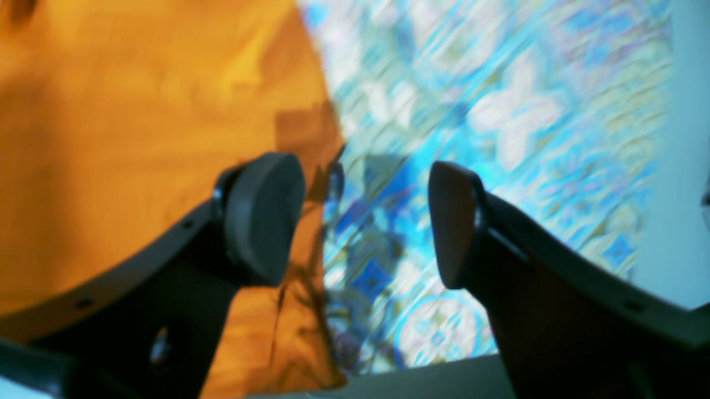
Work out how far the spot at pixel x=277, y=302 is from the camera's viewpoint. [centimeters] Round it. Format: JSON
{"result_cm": 25}
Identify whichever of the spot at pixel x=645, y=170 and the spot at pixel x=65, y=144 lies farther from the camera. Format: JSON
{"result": "spot at pixel x=645, y=170"}
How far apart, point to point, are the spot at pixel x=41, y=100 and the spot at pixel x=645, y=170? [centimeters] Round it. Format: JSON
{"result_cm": 50}
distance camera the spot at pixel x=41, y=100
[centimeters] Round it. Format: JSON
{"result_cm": 19}
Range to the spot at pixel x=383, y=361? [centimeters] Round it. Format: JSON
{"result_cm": 28}
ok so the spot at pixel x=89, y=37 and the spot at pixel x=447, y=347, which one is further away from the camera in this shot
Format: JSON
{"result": "spot at pixel x=447, y=347"}
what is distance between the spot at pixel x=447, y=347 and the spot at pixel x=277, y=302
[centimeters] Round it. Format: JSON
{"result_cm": 17}
